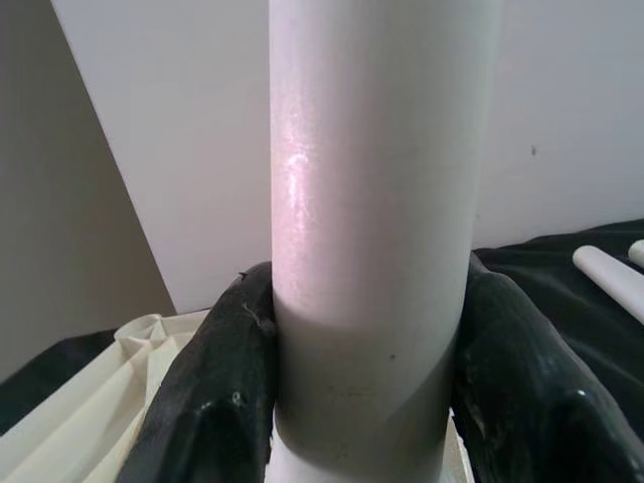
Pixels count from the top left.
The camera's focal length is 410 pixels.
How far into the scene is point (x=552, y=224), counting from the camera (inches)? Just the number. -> 19
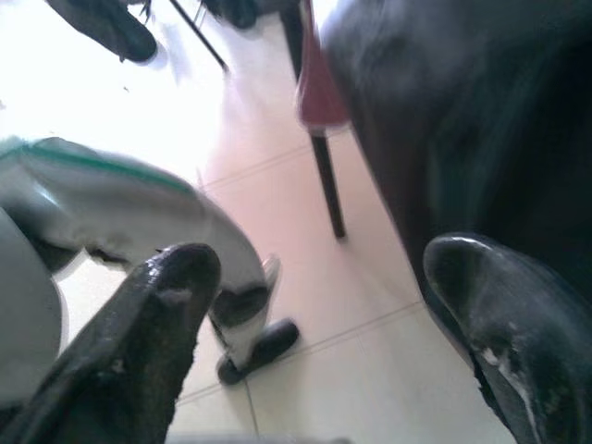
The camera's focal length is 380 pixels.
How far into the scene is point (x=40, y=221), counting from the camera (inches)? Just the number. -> 11
